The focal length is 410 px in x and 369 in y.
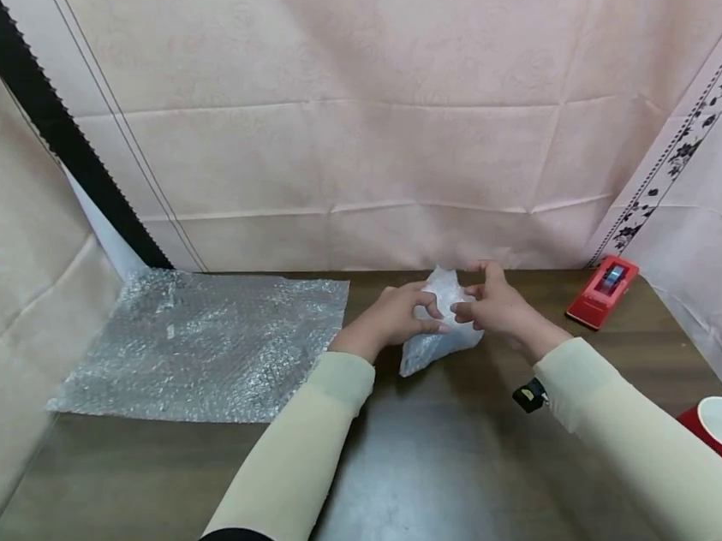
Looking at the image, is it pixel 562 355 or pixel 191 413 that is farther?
pixel 191 413

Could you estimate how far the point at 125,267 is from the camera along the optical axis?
0.743m

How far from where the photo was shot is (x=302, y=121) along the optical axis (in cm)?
57.2

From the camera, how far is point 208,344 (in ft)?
2.215

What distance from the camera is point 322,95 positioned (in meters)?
0.554

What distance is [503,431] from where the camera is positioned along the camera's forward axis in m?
0.568

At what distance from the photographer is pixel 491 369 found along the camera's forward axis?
0.634 m

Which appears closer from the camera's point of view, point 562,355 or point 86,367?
point 562,355

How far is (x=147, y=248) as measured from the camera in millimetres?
737

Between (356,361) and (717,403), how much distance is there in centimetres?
45.6

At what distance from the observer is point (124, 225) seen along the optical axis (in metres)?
0.685

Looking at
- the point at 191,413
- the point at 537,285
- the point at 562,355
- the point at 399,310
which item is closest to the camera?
the point at 562,355

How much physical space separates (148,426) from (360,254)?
0.446 meters

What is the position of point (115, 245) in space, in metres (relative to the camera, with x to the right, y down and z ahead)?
(-0.417, -0.047, 0.710)

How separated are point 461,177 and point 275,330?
0.411 m

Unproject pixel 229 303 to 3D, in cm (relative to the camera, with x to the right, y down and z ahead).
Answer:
(-23.3, 6.5, 73.4)

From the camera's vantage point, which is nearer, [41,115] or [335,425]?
[335,425]

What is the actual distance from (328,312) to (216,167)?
0.315 meters

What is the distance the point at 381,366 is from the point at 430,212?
0.996 ft

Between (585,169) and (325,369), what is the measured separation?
0.547 metres

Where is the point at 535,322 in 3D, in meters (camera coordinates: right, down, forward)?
(0.194, 0.064, 0.442)

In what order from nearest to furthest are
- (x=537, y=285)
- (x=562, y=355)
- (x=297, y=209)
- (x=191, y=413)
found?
(x=562, y=355) < (x=191, y=413) < (x=297, y=209) < (x=537, y=285)

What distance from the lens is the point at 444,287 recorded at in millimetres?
628
